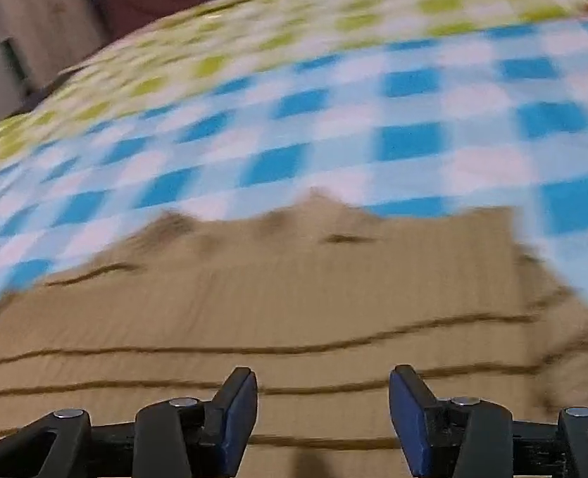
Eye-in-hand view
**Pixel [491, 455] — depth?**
Its depth is about 73 millimeters.

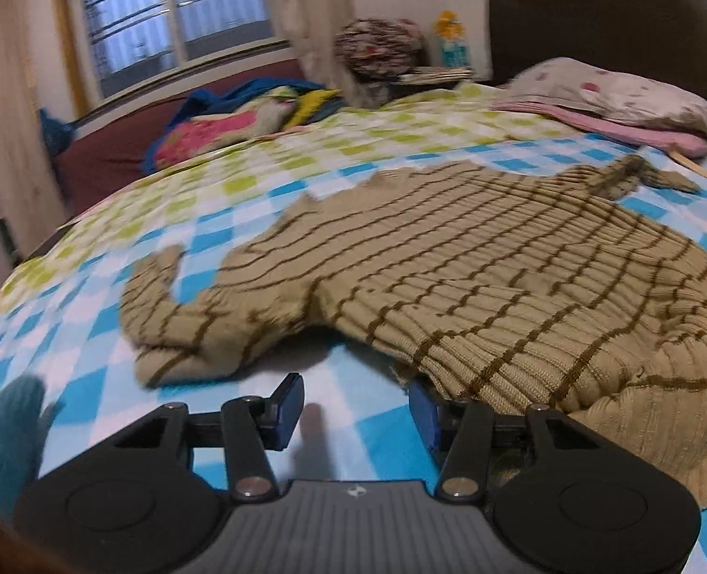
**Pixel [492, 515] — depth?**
Its depth is about 50 millimeters.

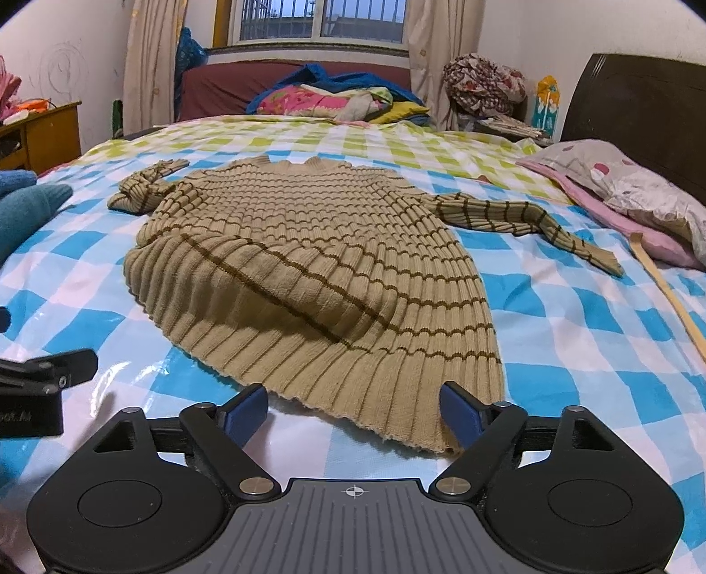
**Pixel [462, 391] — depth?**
Its depth is about 117 millimeters.

